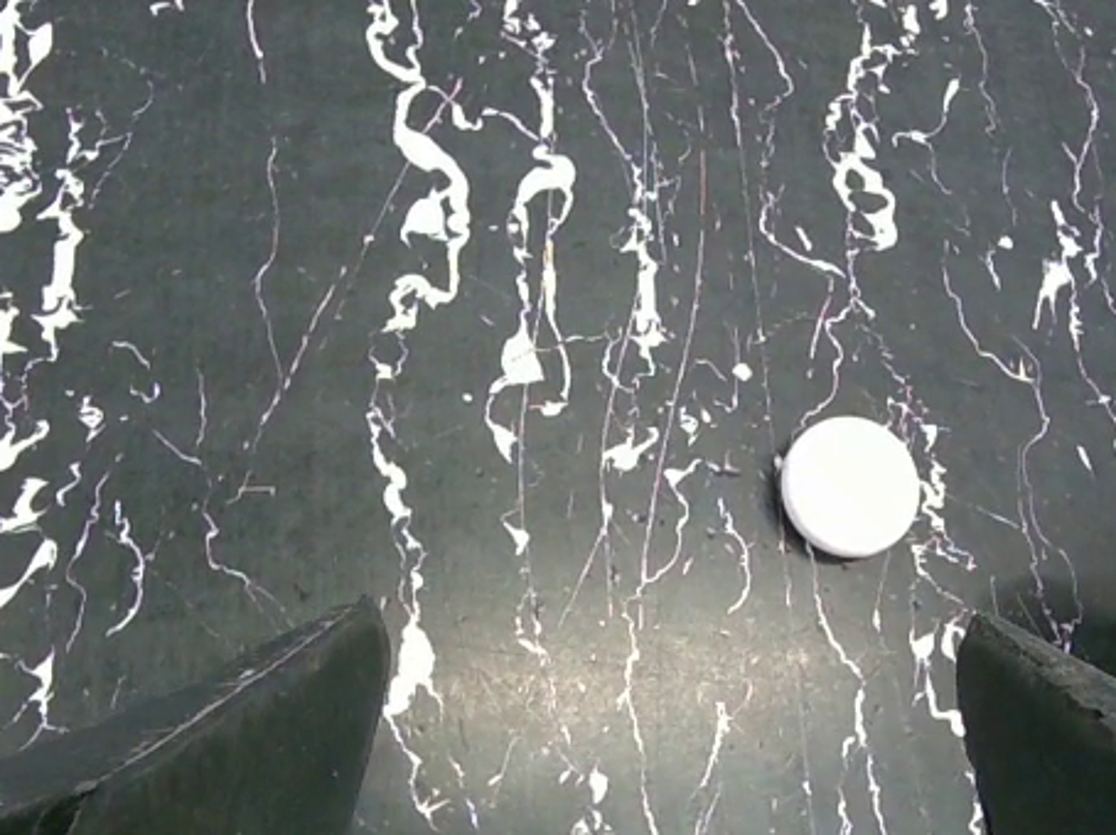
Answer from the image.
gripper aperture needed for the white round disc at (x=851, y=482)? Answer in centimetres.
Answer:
4.9 centimetres
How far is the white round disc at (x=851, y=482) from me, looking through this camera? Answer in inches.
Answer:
13.0 inches
